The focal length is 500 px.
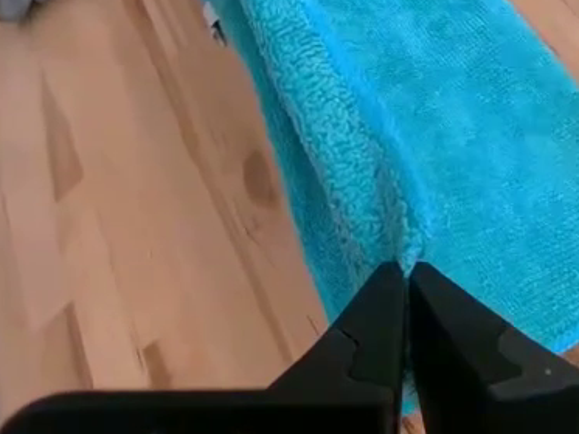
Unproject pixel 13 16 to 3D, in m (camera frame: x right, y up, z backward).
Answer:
(-0.212, 0.157, -0.419)

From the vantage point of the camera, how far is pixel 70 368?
325 millimetres

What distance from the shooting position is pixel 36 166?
38.2cm

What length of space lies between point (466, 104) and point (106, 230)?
23.1 cm

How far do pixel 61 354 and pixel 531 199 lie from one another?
0.953 ft

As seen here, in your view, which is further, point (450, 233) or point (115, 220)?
point (115, 220)

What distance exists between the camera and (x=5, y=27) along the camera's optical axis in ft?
1.455

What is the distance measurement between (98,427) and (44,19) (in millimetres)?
443

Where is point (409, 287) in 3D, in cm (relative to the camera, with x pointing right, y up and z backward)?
(2.2, -1.3, -9.2)

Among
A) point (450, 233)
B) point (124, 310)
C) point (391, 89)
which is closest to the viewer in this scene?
point (450, 233)

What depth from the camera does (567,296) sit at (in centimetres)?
15.6

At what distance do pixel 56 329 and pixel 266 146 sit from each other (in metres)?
0.185

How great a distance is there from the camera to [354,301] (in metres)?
0.085

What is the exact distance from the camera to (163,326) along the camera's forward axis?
28.5cm

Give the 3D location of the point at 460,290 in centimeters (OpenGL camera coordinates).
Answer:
(3.1, -1.3, -8.7)

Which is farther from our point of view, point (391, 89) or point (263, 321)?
point (263, 321)

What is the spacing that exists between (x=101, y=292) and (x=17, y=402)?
0.100 m

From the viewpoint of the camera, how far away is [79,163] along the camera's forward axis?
0.353 m

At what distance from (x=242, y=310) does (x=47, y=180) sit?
0.644ft

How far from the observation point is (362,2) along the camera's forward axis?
22.7 cm

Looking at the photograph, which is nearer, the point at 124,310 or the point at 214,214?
the point at 214,214

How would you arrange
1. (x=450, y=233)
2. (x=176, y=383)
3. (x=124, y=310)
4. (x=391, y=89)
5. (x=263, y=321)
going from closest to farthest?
(x=450, y=233) < (x=391, y=89) < (x=263, y=321) < (x=176, y=383) < (x=124, y=310)

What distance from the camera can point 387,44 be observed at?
0.215 meters
